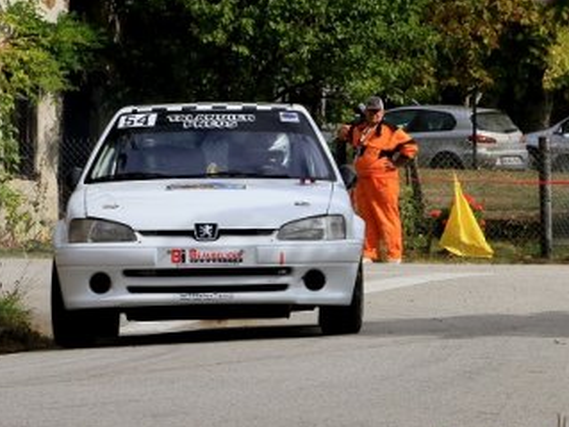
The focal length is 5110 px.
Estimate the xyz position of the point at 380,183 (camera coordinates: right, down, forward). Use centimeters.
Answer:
(106, -34, 5648)

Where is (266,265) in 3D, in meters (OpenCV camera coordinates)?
(-0.12, 0.36, 35.19)

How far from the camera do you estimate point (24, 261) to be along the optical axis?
56515mm

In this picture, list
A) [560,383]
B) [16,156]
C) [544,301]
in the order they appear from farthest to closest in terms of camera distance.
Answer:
1. [16,156]
2. [544,301]
3. [560,383]

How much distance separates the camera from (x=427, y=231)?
2678 inches

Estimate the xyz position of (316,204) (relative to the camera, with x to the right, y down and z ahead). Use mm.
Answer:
(226, -63, 35940)

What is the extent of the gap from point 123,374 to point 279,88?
1735 inches

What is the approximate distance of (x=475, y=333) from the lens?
122 ft

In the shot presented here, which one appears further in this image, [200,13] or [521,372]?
[200,13]

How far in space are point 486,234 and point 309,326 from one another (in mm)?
30413

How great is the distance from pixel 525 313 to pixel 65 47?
29281mm

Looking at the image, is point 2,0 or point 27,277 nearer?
point 27,277

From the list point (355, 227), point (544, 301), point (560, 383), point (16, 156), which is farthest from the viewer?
point (16, 156)

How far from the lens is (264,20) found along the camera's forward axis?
240 feet

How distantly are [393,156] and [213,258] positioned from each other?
69.9ft

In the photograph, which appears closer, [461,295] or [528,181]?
[461,295]

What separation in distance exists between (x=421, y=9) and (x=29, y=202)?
12.0 metres

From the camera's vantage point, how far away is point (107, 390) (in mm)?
28914

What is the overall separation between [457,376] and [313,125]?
848 cm

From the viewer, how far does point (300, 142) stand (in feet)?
126

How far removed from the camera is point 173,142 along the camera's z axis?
37998 millimetres

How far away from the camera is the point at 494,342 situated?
35.5 metres

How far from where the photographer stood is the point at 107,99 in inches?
2980
